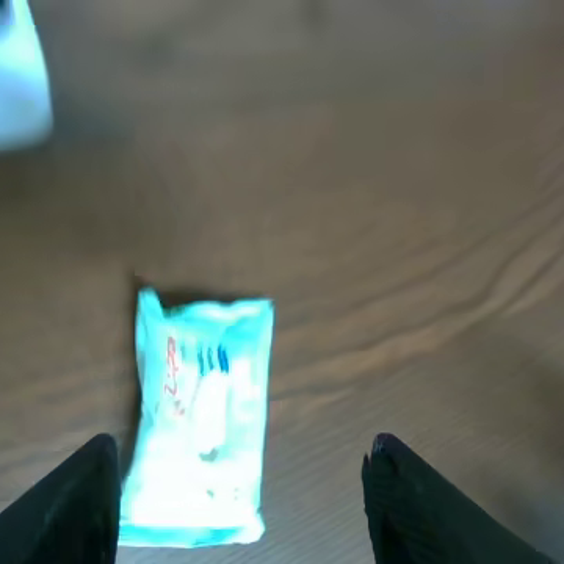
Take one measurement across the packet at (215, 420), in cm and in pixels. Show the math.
Actual span: about 6.8 cm
Edge pixels: (136, 416), (266, 423)
Span in pixels = sqrt((266 - 136)^2 + (423 - 416)^2) = 130 px
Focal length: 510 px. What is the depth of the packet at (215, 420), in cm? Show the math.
Depth = focal length * actual span / span in pixels = 510 * 6.8 / 130 = 26.7 cm
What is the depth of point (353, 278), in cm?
33.6
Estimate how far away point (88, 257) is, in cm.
28.2
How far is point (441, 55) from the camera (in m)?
0.412
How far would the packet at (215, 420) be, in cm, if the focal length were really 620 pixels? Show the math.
Depth = focal length * actual span / span in pixels = 620 * 6.8 / 130 = 32.4 cm
